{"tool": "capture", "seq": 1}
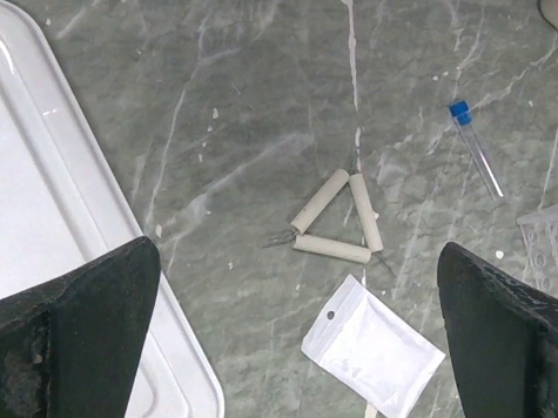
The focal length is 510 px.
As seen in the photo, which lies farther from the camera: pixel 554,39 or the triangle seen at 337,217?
That would be pixel 554,39.
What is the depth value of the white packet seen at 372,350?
34.0 centimeters.
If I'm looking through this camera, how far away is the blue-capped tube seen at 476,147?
38.6 centimeters or so.
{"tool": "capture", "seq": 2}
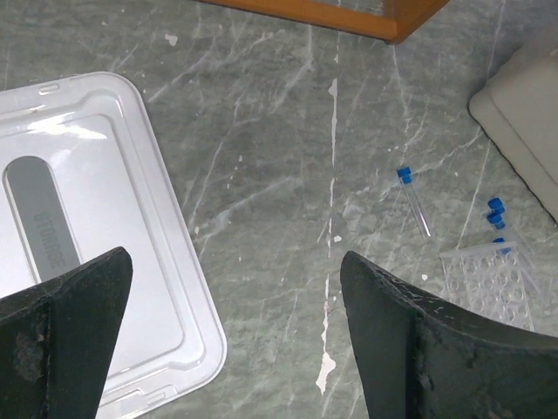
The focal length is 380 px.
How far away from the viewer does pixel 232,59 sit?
Somewhere near 38.3 centimeters.
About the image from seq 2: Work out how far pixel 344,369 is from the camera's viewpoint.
37.7 centimeters or so.
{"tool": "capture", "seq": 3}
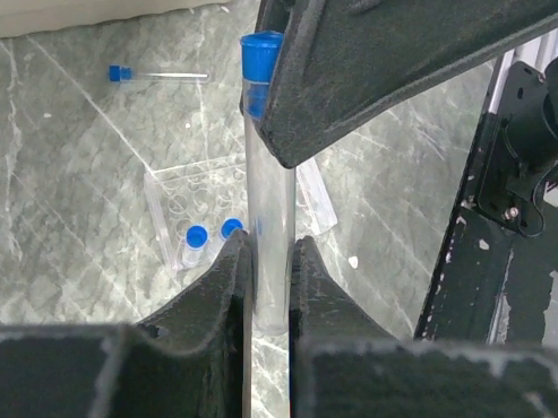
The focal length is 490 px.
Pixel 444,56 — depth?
10.7 centimeters.
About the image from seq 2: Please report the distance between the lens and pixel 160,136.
34.8 centimeters.
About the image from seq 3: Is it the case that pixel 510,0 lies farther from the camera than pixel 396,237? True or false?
False.
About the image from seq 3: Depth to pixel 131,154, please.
Approximately 39.5 centimeters.
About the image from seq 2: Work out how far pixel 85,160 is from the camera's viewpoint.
I'd say 30.9 centimeters.
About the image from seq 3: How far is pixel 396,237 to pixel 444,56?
Around 34.1 centimeters, point to point.
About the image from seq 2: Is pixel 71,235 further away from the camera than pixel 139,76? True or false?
False.
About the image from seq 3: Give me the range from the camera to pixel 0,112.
Around 37.8 centimeters.
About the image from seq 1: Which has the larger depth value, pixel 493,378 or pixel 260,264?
Pixel 260,264, I'd say.
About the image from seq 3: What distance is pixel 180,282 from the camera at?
Maybe 37.7 centimeters.
